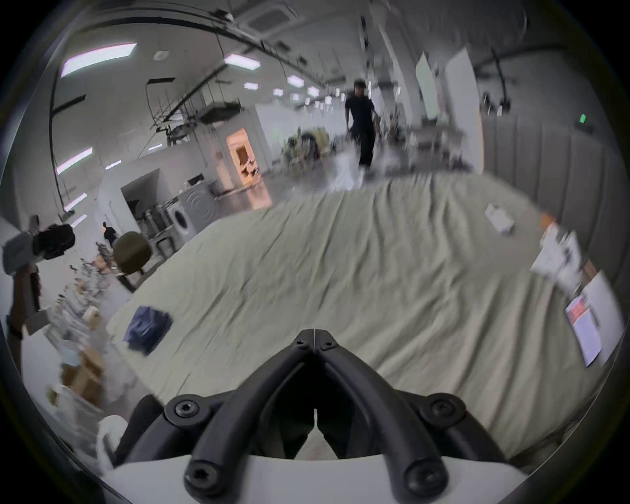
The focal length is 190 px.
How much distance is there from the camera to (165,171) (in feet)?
16.97

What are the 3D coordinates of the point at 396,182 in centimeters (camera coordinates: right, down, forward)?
(40.8, -35.0, 83.6)

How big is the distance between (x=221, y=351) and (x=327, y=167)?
4.98 m

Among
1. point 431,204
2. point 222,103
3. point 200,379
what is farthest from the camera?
point 222,103

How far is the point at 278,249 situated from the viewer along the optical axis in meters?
0.62

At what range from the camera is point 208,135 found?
605.0 cm

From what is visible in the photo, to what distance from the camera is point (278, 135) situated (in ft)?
21.25

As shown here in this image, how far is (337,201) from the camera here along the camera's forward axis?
0.83m

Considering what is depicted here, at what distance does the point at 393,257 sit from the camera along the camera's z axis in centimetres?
42.3

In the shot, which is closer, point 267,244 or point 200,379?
point 200,379

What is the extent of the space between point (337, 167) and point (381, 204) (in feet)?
13.54

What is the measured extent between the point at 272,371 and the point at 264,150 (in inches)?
308.36

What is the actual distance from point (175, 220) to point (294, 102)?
6462 millimetres

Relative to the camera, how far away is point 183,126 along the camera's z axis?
5042mm

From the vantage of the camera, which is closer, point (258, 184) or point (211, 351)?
point (211, 351)

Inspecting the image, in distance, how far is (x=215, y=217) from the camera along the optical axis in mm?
2743

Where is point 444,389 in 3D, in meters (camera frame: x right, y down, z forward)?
(0.180, 0.192, 0.169)

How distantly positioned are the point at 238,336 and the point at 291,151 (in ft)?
22.19

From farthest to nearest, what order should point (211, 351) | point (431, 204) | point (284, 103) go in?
point (284, 103) → point (431, 204) → point (211, 351)

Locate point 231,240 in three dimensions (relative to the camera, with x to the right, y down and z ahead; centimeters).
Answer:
(-40.0, -5.6, 83.3)

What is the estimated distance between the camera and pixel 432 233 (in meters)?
0.45

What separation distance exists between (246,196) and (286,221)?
15.267 feet

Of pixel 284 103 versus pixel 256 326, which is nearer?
pixel 256 326
